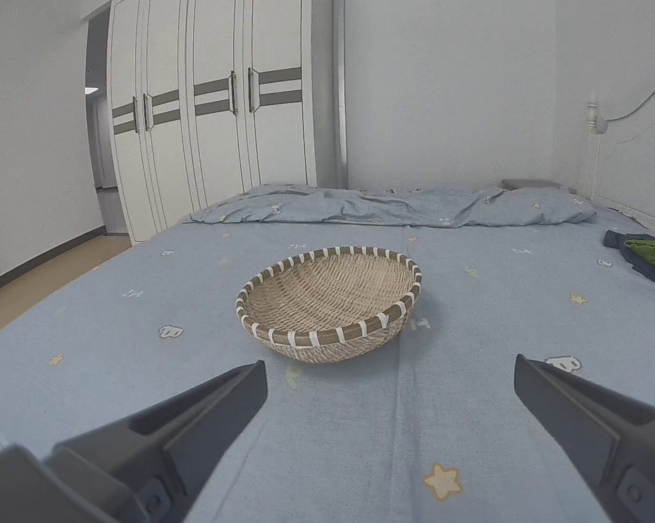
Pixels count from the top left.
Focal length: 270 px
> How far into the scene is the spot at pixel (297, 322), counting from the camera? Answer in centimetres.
46.2 centimetres.
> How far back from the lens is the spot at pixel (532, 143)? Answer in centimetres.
145.7 centimetres from the camera.
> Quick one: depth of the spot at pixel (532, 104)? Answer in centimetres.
Somewhere near 134.2 centimetres.
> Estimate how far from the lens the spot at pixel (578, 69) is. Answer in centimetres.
About 92.4 centimetres from the camera.
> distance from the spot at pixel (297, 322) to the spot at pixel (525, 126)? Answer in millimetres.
1991 millimetres
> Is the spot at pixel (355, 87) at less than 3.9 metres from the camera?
yes
